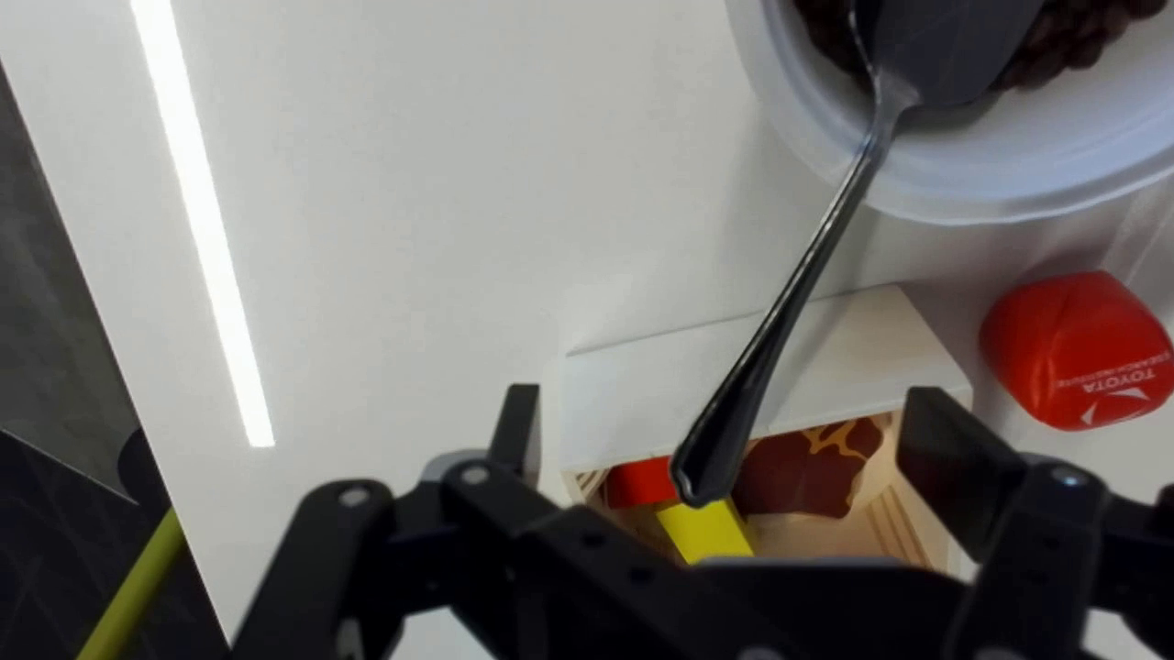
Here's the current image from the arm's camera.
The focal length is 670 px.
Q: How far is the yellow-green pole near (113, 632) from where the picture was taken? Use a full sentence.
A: The z-distance from the camera to the yellow-green pole near (113, 632) is 1.337m.
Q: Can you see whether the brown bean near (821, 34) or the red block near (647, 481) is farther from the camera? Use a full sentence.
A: Of the brown bean near (821, 34) and the red block near (647, 481), the camera is farther from the red block.
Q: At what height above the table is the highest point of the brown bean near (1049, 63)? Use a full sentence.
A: Measured up from the table, the highest point of the brown bean near (1049, 63) is at 0.025m.
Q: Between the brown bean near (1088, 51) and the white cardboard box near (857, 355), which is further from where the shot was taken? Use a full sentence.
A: In this photo, of the white cardboard box near (857, 355) and the brown bean near (1088, 51), the more distant one is the white cardboard box.
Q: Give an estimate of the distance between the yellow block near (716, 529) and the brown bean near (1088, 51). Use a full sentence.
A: The actual distance between the yellow block near (716, 529) and the brown bean near (1088, 51) is close to 0.214m.
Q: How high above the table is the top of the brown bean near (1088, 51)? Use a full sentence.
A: Measured up from the table, the highest point of the brown bean near (1088, 51) is at 0.026m.
